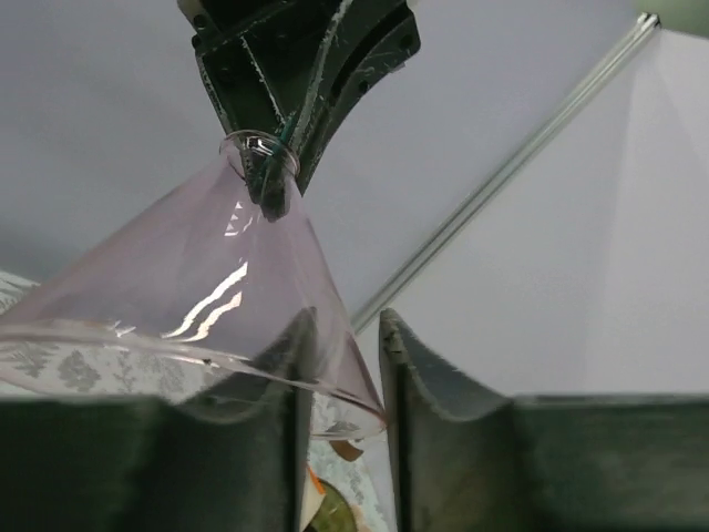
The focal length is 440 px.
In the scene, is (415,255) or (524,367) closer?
(524,367)

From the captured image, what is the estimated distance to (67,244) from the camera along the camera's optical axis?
0.66 m

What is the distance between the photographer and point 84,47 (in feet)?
1.72

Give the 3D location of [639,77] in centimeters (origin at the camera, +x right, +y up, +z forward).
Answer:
(50.8, 33.7, 75.9)

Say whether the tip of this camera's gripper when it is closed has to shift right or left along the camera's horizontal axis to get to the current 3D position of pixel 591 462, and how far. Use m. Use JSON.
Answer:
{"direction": "right", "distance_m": 0.019}

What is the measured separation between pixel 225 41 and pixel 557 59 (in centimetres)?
75.9

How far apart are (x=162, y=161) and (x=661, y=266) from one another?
29.23 inches

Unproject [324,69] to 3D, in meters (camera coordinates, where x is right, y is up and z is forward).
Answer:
(-0.012, 0.084, 0.183)

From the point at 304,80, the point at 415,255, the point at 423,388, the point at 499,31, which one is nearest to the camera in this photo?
the point at 423,388

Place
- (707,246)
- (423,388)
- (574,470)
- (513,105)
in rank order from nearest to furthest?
(574,470) < (423,388) < (707,246) < (513,105)

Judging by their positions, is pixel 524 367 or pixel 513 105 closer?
pixel 524 367

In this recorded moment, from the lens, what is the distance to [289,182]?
0.576ft

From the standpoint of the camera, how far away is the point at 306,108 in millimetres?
181

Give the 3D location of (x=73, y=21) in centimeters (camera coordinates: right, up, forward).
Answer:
(-32.9, 29.0, 50.7)

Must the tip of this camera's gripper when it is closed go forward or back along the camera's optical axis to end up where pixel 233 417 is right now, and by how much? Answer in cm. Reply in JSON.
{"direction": "back", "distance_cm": 8.6}

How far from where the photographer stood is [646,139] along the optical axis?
70.9 centimetres

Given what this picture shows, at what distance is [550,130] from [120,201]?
0.77 meters

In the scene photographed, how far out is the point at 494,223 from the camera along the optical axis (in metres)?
0.85

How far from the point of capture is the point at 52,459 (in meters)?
0.03

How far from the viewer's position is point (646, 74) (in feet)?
2.47

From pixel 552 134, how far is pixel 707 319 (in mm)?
429

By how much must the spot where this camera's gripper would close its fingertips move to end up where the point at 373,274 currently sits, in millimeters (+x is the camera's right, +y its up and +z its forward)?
(47, 3, 772)

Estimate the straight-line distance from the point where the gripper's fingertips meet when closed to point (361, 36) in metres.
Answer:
0.13

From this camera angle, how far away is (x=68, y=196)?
618mm

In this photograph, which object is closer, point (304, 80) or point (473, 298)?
point (304, 80)

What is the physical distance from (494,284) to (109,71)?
68.4 cm

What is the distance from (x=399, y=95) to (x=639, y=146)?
408mm
